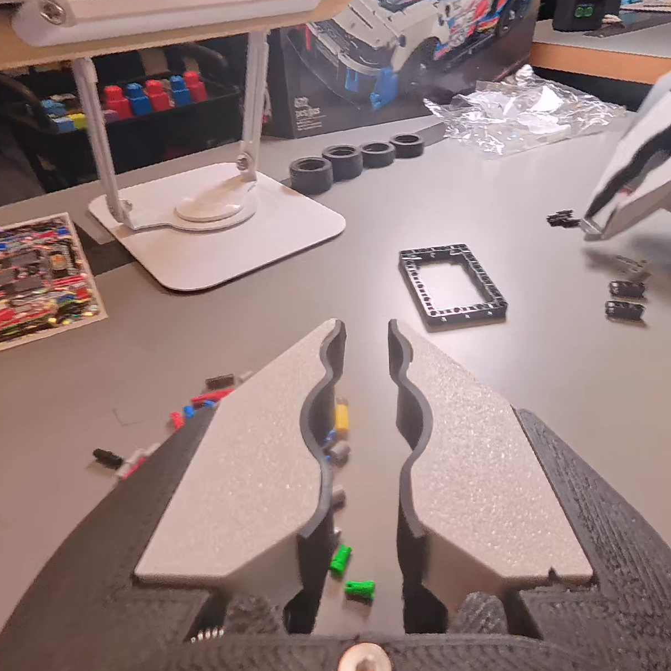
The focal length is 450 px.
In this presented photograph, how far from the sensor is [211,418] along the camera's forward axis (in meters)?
0.094

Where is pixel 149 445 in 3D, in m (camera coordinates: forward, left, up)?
(0.235, 0.095, -0.058)

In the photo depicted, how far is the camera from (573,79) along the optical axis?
0.700m

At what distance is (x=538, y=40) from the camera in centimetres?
71.0

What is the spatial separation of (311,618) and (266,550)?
0.408ft

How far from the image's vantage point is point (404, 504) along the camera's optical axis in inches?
2.85

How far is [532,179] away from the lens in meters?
0.473

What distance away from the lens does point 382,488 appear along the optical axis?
20.5 cm

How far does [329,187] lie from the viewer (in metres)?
0.475

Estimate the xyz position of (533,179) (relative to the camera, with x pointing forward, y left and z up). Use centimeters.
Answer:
(46.9, -21.0, 16.1)

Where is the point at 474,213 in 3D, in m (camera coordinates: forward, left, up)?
(0.419, -0.131, 0.111)

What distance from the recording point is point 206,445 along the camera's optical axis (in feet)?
0.283

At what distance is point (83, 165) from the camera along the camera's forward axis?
2.848ft
